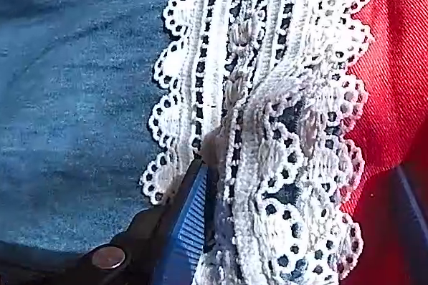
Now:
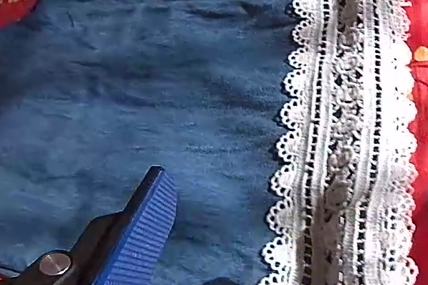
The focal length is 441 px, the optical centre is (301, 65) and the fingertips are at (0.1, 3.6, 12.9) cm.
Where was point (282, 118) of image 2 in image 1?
out of view
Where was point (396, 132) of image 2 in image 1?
out of view
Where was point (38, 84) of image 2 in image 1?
out of view
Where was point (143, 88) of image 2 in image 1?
out of view
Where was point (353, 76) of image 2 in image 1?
out of view
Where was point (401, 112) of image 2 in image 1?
out of view
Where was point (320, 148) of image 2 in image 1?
[218, 13]
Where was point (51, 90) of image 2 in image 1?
out of view
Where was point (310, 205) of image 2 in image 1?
[202, 103]
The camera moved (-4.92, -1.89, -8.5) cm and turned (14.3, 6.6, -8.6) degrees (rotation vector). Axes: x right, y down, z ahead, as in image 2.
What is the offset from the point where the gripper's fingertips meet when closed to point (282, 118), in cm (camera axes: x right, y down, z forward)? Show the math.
Same point in image 1: out of view, so can't triangulate
Estimated depth ≈ 23.1 cm
Right of the camera = (x - centre x) · depth / focal length = (282 - 301) · 23.1 / 441 = -1.0 cm
Down from the camera = (y - centre y) · depth / focal length = (118 - 65) · 23.1 / 441 = 2.8 cm
Offset = (right, down, depth) - fingertips = (-1.0, 2.8, 23.1) - (0.1, 3.6, 12.9) = (-1.1, -0.8, 10.2) cm
Is that point where the fingertips would close? no
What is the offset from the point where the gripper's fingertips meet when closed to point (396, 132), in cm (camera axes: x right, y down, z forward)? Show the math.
Same point in image 1: out of view, so can't triangulate
Estimated depth ≈ 20.5 cm
Right of the camera = (x - centre x) · depth / focal length = (396 - 301) · 20.5 / 441 = 4.4 cm
Down from the camera = (y - centre y) · depth / focal length = (132 - 65) · 20.5 / 441 = 3.1 cm
Offset = (right, down, depth) - fingertips = (4.4, 3.1, 20.5) - (0.1, 3.6, 12.9) = (4.3, -0.5, 7.6) cm
Is that point where the fingertips would close? no
